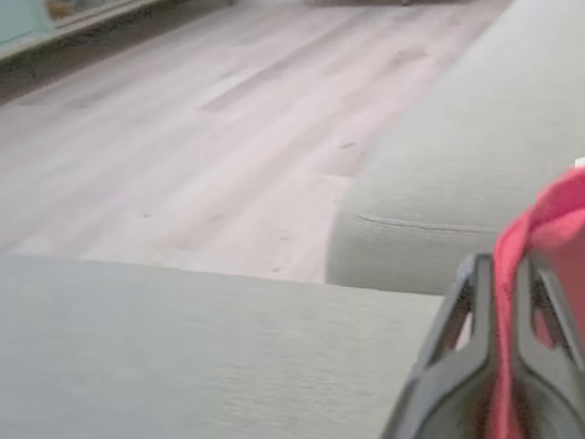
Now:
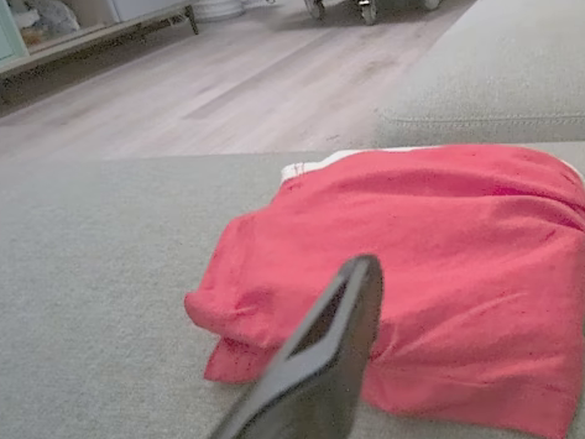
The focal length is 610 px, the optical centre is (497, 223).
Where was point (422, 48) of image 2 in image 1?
[453, 42]
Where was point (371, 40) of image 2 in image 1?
[404, 24]
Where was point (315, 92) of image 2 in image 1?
[336, 86]
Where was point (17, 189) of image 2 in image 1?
out of view
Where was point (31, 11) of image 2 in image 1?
out of view
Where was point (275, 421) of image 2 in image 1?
on the gripper
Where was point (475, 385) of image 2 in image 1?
out of view
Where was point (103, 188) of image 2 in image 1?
out of view
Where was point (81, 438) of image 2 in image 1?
out of view
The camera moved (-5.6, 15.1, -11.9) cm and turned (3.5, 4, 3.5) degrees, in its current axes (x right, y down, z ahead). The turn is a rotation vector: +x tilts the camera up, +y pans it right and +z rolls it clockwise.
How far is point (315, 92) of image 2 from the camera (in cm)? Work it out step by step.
Same point in image 1: (336, 86)
Lens distortion: small
With the camera's turn undone = (336, 86) rotated by (-3.5, -4, -3.5) degrees = (285, 134)
Parallax in y = 134 − 92 = 42 px
Pixels from centre = 134 − 223 = -89 px
Depth = (focal length × move down − pixels from centre × move ahead) ÷ parallax = (610 × 15.1 − (-89) × (-11.9)) ÷ 42 = (9211 − 1059.1) ÷ 42 = 8151.9 ÷ 42 = 194.1 cm
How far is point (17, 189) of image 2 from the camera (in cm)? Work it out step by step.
Same point in image 1: out of view, so can't triangulate
Depth by eye ≈ 48.2 cm
